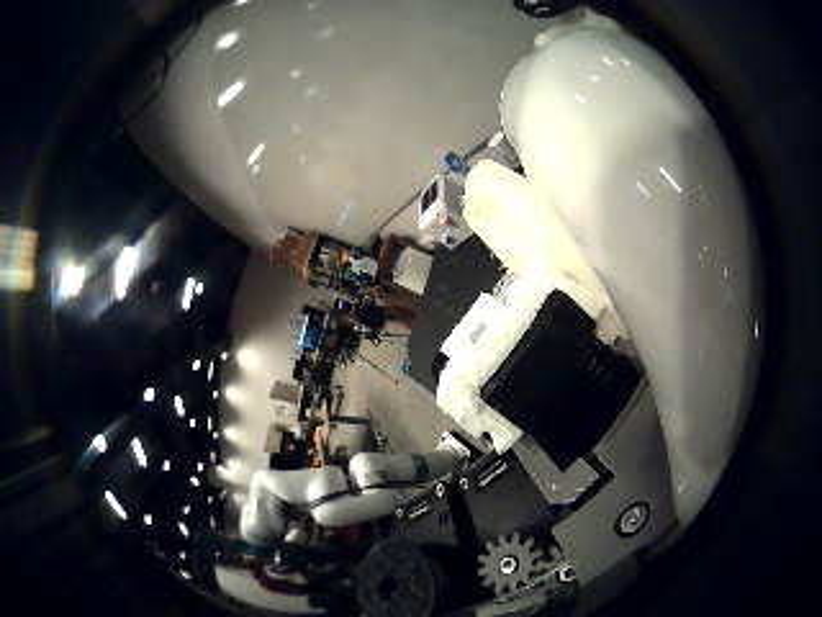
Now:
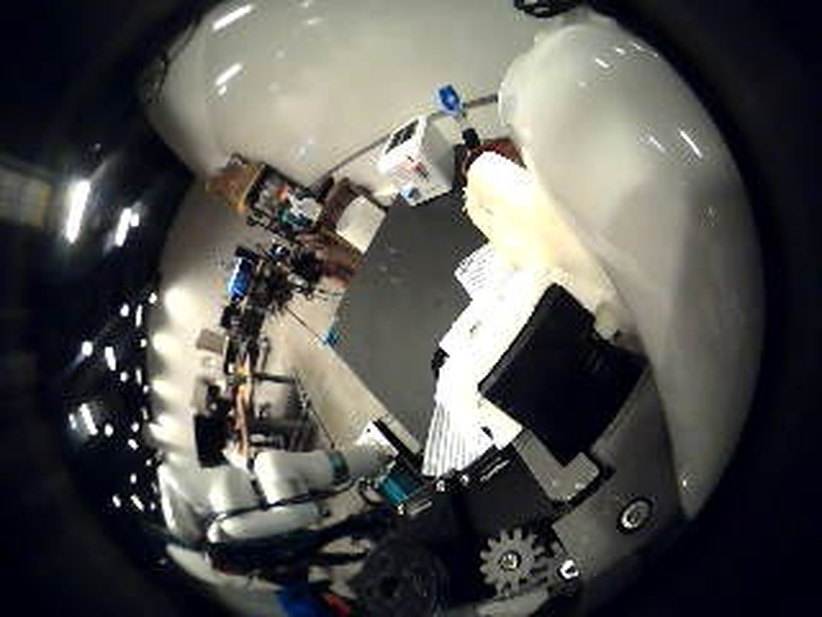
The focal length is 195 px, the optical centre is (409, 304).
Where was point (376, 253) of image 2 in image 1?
[431, 292]
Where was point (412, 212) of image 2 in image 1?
[453, 254]
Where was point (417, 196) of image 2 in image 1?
[453, 241]
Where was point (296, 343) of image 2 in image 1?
[368, 386]
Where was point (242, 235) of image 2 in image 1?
[309, 296]
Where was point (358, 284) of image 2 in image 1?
[421, 320]
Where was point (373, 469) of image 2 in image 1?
[449, 470]
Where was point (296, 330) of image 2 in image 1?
[367, 374]
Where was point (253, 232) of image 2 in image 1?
[317, 292]
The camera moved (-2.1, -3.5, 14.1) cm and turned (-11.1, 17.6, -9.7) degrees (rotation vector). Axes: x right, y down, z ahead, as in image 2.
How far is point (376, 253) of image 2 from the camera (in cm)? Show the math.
Match in image 1: (431, 292)
Lens distortion: small
Without the rotation = (431, 292) rotated by (11.1, -17.6, 9.7) degrees = (376, 252)
Shift in y = 252 − 253 = -1 px, too small to triangulate
Estimated depth ≈ 66.1 cm
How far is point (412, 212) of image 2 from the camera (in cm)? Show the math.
Match in image 1: (453, 254)
Lens distortion: small
Without the rotation = (453, 254) rotated by (11.1, -17.6, 9.7) degrees = (405, 217)
Shift in x = 405 − 412 = -7 px, too small to triangulate
Estimated depth ≈ 61.2 cm
